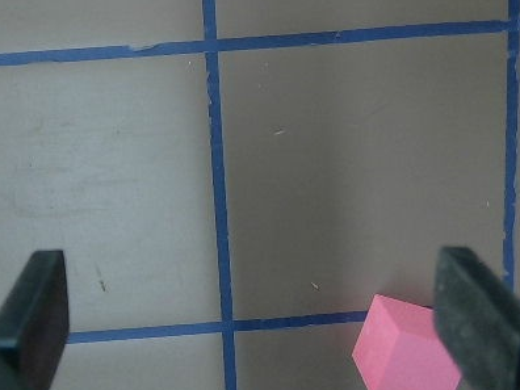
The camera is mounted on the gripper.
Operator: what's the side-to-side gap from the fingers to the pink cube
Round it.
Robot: Just about 0.13 metres right.
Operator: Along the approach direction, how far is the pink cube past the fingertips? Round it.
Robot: About 0.27 metres along the axis.
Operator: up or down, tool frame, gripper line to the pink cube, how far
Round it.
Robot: The pink cube is 0.20 metres down.
